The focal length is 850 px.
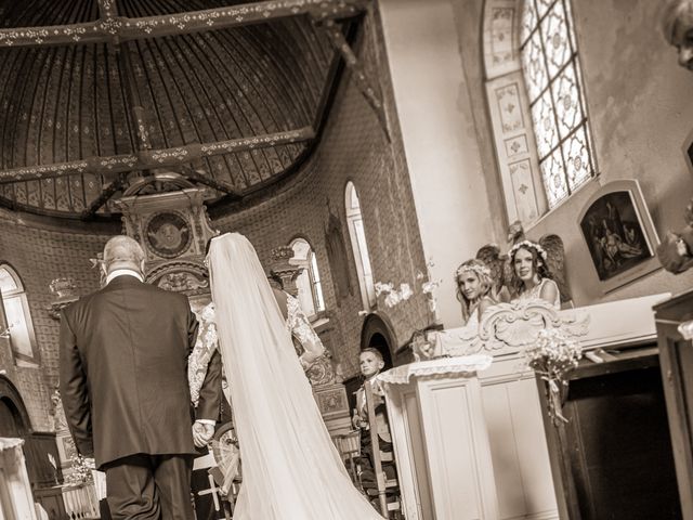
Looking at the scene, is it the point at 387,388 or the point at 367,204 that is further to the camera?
the point at 367,204

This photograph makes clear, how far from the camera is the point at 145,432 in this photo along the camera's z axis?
4.13m

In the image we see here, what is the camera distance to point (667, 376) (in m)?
3.11

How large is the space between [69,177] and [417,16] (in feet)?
34.7

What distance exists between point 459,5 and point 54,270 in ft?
36.2

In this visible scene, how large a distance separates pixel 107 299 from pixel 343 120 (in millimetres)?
11081

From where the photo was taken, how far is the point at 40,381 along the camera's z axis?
55.7ft

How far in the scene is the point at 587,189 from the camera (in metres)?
8.39

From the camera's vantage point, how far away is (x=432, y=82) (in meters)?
11.4

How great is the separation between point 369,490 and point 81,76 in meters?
14.3

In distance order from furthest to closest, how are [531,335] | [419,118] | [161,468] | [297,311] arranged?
1. [419,118]
2. [297,311]
3. [531,335]
4. [161,468]

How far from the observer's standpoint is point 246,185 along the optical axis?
19.7m

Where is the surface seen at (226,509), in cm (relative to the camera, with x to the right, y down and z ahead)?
(-131, 272, 928)

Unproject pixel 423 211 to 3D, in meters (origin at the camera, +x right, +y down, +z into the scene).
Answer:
(1.01, -0.63, 11.09)

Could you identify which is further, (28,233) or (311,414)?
(28,233)

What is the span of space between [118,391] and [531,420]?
2.81 metres

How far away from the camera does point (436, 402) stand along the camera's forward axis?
535cm

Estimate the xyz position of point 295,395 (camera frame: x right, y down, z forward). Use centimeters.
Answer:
(-30, 79, 493)

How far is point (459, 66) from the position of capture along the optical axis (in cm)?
1154

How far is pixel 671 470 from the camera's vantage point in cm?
458

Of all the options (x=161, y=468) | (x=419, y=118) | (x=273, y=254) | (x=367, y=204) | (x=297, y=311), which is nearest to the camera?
(x=161, y=468)

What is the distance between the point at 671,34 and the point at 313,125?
1471 cm

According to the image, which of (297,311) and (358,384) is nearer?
(297,311)
